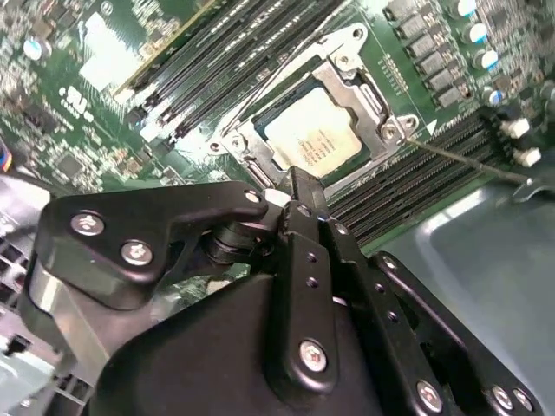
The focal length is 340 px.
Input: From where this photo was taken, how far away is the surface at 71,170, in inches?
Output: 8 in
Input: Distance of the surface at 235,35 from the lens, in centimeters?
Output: 17 cm
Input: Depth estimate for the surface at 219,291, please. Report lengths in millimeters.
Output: 78 mm
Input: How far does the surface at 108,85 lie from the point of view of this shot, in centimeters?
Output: 18 cm
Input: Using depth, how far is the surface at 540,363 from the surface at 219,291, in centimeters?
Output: 14 cm
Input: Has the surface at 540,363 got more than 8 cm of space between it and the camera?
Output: Yes
